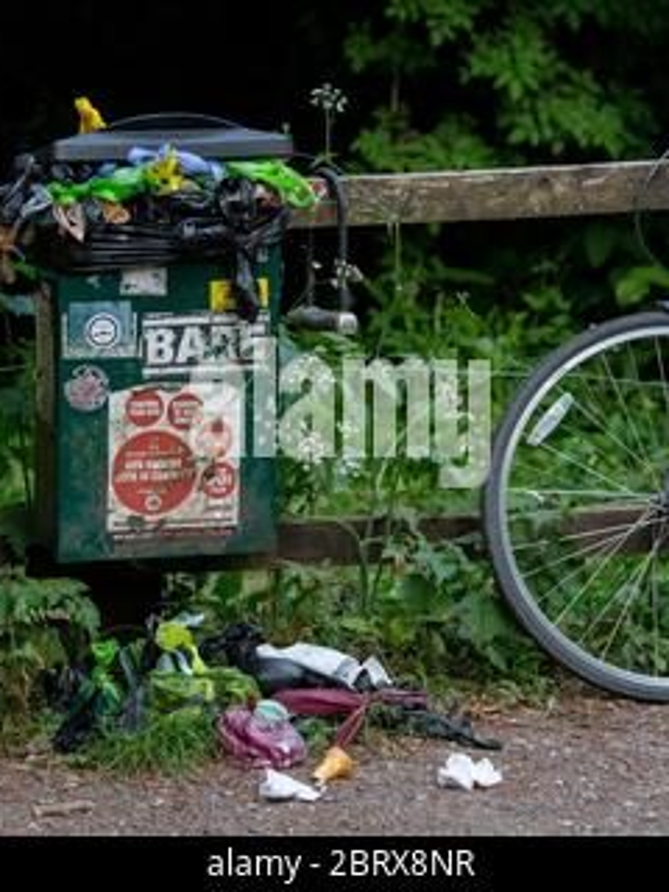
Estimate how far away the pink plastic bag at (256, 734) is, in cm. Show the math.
Endpoints: (217, 726), (305, 754)
True size ≈ 21.7 cm
Size in the image = √((305 − 217)² + (754 − 726)²) = 92 px
Focal length ≈ 2310 px
Depth = focal length × true size / size in the image = 2310 × 21.7 / 92 = 544.9 cm
